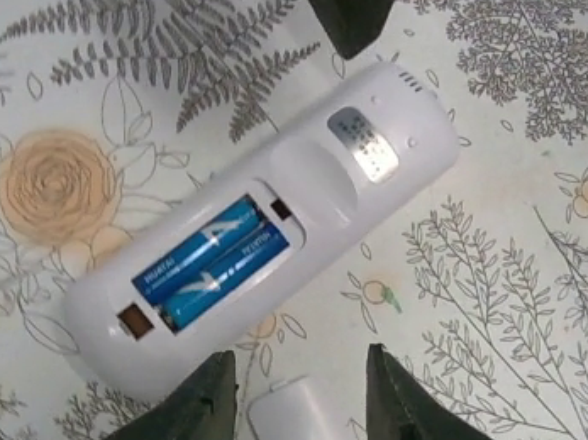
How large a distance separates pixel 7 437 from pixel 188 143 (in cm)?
11.2

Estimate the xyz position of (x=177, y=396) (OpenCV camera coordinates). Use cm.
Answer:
(-2.0, 3.1, 11.3)

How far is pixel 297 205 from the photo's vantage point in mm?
210

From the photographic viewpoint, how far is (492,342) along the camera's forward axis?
0.754ft

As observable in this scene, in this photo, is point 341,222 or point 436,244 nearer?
point 341,222

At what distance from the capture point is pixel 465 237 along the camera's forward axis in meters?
0.24

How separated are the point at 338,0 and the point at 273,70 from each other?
76mm

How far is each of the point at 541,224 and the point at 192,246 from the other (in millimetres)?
128

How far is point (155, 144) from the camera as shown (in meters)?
0.23

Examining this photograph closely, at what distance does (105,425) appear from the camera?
20.7 cm

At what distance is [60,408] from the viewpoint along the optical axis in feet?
0.68

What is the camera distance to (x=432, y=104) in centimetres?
22.8

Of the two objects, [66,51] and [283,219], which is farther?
[66,51]

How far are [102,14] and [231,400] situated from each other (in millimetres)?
159

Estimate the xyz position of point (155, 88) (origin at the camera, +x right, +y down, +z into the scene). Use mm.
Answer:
(-48, -45, 236)

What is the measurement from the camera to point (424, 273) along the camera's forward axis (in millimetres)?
233

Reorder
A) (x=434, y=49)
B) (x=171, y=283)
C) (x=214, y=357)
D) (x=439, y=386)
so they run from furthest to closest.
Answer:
(x=434, y=49)
(x=439, y=386)
(x=171, y=283)
(x=214, y=357)

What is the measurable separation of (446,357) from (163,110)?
0.425 feet

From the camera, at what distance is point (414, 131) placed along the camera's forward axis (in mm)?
221

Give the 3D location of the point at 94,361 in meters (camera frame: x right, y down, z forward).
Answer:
(-0.060, 0.043, 0.199)

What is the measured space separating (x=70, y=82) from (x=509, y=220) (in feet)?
0.53

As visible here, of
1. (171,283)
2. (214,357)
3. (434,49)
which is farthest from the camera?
(434,49)
